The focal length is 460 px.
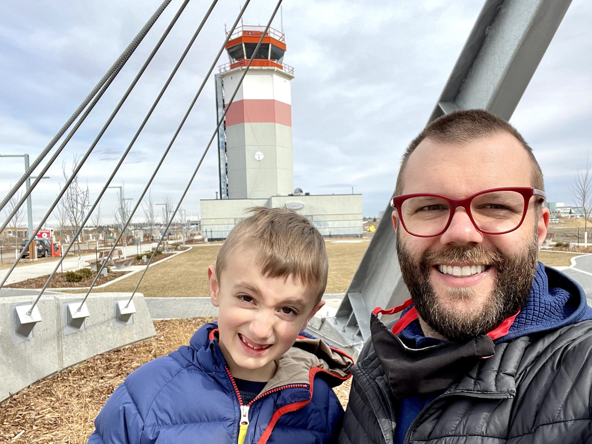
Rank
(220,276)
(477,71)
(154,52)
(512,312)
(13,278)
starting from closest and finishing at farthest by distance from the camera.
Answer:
(512,312), (220,276), (477,71), (154,52), (13,278)

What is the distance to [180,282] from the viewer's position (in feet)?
54.4

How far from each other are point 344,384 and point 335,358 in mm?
3695

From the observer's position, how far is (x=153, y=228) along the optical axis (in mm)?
51408

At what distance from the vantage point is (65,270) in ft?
62.3

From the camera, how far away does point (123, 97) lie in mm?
4049

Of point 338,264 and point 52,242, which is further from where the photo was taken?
point 52,242

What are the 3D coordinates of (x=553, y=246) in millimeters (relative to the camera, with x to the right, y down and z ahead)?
(15915, 1545, 27597)

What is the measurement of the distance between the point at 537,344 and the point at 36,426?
15.9ft

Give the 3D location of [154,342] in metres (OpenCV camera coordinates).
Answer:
(-2.37, 2.03, 7.74)

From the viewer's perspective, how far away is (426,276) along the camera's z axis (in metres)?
1.41

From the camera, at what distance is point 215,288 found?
6.54 feet

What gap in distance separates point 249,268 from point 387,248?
3.15 metres

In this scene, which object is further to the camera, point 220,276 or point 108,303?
point 108,303

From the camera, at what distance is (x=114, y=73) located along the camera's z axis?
3.47 meters

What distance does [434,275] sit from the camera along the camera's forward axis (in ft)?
4.59

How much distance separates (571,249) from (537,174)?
29.0 metres

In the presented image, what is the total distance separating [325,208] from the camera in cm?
4490

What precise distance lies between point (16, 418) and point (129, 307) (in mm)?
2965

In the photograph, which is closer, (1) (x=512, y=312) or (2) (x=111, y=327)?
(1) (x=512, y=312)

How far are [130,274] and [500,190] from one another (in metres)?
19.5

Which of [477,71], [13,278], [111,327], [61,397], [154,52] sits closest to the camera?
[477,71]

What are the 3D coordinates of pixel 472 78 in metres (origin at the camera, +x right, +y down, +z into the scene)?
(1.27, -1.03, 3.30)
